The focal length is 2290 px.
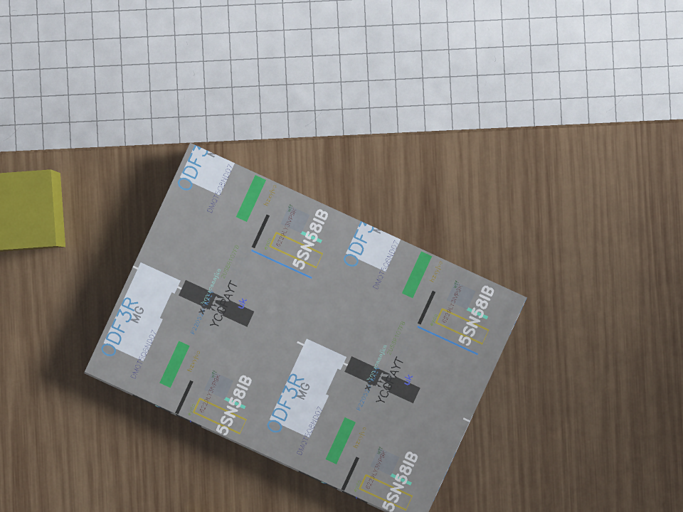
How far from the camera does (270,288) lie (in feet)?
4.146

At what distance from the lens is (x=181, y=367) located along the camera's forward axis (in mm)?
1263

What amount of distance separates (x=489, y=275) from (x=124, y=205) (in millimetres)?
209

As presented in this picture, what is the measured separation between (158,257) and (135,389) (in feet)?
0.243

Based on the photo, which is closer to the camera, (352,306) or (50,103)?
(352,306)

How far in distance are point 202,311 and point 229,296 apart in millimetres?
17

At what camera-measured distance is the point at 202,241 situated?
1.264m

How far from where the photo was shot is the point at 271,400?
1.263 metres

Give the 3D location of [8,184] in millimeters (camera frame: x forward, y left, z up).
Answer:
(1250, 182, 39)

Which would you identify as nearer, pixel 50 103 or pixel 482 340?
pixel 482 340

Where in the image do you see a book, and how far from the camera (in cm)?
(304, 334), 126.3 cm

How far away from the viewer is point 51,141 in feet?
6.342

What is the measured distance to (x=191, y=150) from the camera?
126.4 cm

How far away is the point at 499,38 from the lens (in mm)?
1934

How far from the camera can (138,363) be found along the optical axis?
4.145 feet

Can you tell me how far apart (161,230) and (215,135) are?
675mm

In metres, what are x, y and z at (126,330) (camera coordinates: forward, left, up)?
(1.263, 0.119, -0.041)
